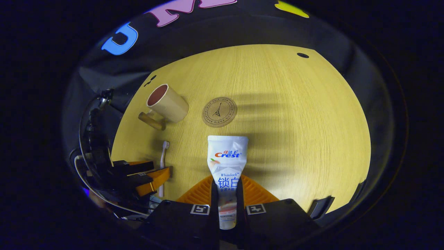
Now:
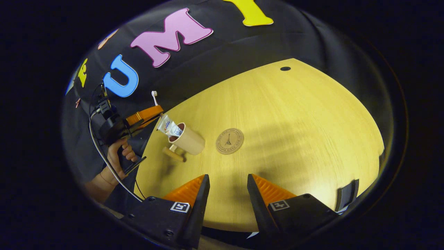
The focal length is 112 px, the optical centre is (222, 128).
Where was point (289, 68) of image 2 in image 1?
[307, 56]
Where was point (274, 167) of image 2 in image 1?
[262, 158]
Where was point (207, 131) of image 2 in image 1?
[195, 95]
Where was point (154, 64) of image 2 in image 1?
[159, 24]
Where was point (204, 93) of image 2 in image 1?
[204, 55]
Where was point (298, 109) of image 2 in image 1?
[305, 99]
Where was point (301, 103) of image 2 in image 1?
[310, 94]
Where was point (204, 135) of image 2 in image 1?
[190, 100]
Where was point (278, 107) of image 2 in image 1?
[285, 88]
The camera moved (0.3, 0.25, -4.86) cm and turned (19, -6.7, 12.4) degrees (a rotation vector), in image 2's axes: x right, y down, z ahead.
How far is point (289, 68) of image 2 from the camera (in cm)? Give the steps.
Match in image 1: (307, 56)
Lens distortion: too large to triangulate
Depth by eye: about 38.8 cm
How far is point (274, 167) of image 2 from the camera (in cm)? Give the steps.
Match in image 1: (262, 158)
Lens distortion: too large to triangulate
Depth by eye: about 20.8 cm
